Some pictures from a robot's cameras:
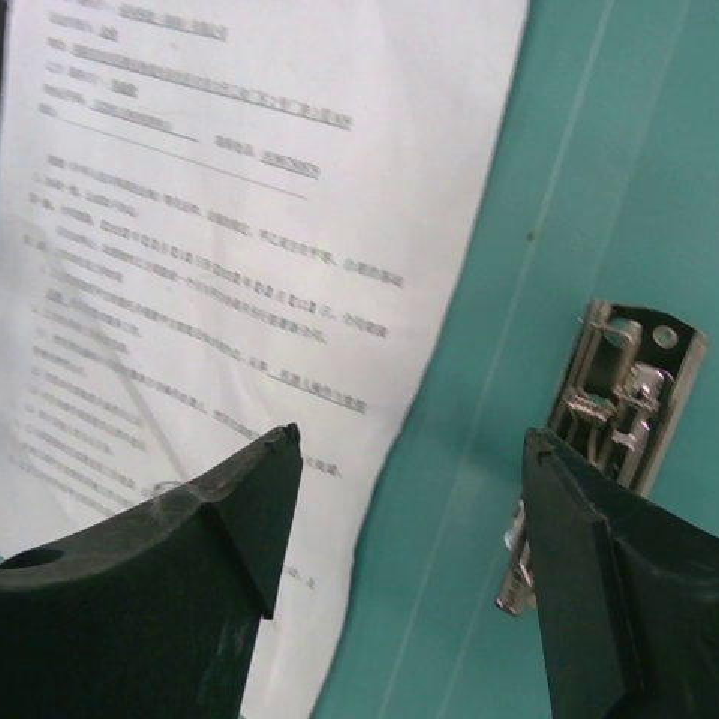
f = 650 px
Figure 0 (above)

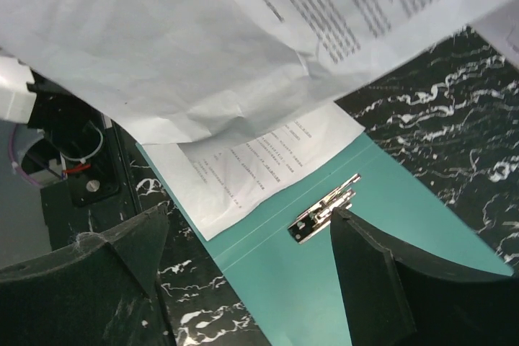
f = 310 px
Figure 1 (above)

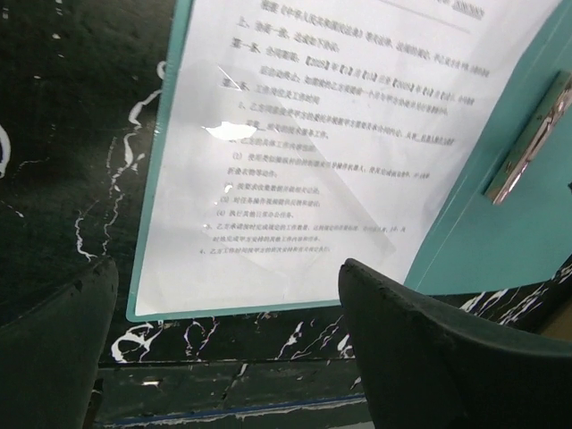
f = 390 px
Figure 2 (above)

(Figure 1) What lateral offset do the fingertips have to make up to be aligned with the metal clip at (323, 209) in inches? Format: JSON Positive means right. {"right_in": 3.8}
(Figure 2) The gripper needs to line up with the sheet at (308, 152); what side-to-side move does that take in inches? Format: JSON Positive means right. {"right_in": 1.8}
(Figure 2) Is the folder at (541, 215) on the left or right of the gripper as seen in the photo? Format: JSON {"result": "right"}
